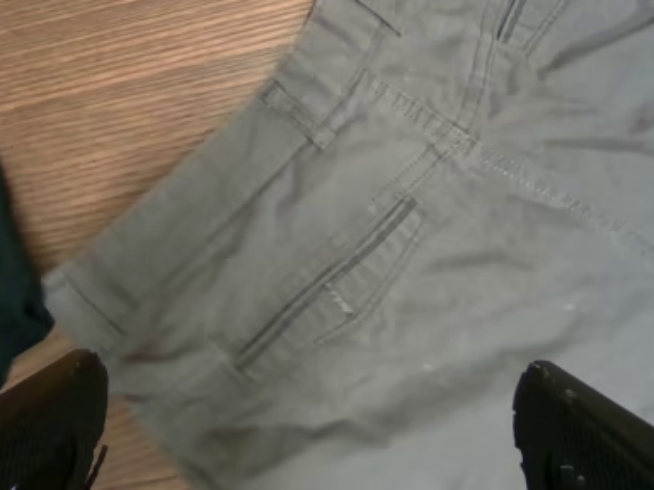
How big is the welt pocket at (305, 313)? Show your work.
True size ≈ 12.6 cm
Endpoints: (235, 365), (418, 231)
Apparent size = √((418 - 235)² + (365 - 231)²) = 227 px
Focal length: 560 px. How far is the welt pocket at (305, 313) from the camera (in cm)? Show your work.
Distance = focal length · true size / apparent size = 560 · 12.6 / 227 = 31.1 cm
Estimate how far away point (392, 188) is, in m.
0.314
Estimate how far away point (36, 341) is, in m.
0.293
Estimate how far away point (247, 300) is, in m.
0.305
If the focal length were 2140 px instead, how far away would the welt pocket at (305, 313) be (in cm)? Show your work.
Distance = focal length · true size / apparent size = 2140 · 12.6 / 227 = 118.8 cm
